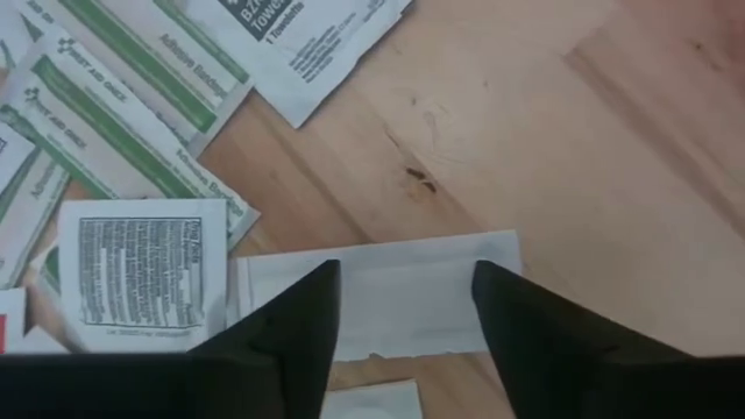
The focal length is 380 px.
To centre the green-striped packet at pixel (68, 105) in the frame, would a right or left pan of the camera help?
Left
Suppose someone pokes the green-striped packet at pixel (68, 105) so it slides left in the picture; does it go away from the centre or toward the centre of the frame?
Away from the centre
Which way should the wrist camera pan, right or left, to bring the white packet at pixel (143, 250) to the middle of the image?
Left
